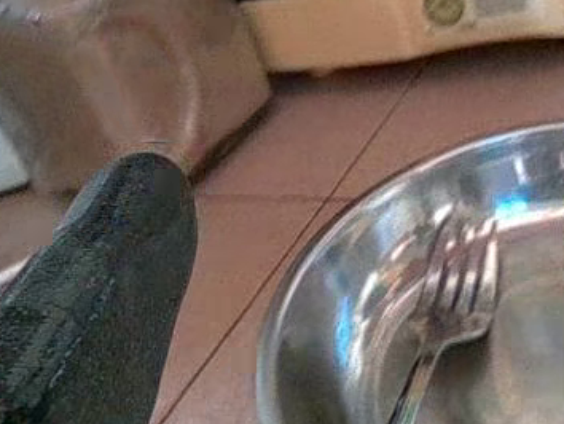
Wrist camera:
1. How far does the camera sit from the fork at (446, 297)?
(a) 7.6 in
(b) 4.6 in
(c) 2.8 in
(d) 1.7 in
(a) 7.6 in
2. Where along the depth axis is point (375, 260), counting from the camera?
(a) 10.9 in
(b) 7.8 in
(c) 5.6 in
(b) 7.8 in
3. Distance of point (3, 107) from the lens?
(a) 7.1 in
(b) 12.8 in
(b) 12.8 in
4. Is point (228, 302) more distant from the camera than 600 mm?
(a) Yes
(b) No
(b) No
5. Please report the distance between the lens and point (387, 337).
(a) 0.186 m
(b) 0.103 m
(a) 0.186 m
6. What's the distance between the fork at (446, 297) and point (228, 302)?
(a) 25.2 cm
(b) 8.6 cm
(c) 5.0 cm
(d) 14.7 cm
(b) 8.6 cm
